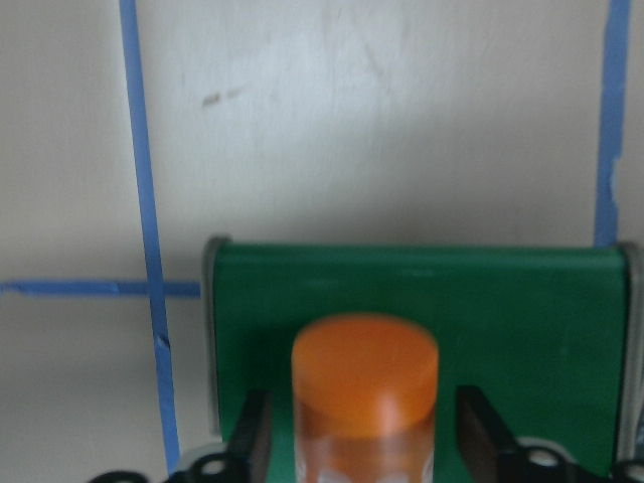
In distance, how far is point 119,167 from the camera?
287 millimetres

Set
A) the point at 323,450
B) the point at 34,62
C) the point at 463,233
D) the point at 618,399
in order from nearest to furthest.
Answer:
the point at 323,450 < the point at 618,399 < the point at 463,233 < the point at 34,62

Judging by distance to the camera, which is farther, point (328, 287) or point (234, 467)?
point (328, 287)

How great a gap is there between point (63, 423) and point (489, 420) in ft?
0.99

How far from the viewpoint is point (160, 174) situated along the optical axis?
283 mm

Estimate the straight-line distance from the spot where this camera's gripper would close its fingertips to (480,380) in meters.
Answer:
0.06

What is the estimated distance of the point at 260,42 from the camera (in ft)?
0.87

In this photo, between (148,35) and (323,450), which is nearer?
(323,450)

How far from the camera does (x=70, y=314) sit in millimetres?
305

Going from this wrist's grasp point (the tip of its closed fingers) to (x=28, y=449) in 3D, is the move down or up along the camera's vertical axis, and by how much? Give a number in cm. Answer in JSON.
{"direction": "down", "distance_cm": 8.7}

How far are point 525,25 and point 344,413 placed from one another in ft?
0.70

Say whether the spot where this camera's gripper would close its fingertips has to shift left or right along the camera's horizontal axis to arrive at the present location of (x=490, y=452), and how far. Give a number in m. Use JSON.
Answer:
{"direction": "right", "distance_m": 0.031}

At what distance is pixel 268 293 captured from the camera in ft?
0.66

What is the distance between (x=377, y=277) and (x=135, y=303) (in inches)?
6.94

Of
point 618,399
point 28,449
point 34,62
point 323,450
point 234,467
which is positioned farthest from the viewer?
point 28,449

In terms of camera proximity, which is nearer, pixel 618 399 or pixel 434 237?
pixel 618 399

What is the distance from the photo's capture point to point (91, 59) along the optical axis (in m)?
0.28

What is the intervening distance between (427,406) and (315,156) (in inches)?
6.37

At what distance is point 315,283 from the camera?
0.20 meters

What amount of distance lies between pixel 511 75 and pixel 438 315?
5.36 inches

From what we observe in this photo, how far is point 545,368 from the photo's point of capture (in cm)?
19.1

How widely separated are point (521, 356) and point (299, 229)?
0.14m

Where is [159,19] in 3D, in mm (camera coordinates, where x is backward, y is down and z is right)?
(-273, -130, -98)

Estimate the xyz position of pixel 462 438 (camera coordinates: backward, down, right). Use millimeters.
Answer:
(-148, 63, 43)

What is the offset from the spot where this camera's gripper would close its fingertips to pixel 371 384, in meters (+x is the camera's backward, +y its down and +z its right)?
(0.027, -0.017, 0.001)

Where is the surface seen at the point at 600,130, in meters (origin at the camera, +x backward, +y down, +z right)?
(-0.238, -0.057, 0.140)

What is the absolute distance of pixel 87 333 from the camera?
11.99 inches
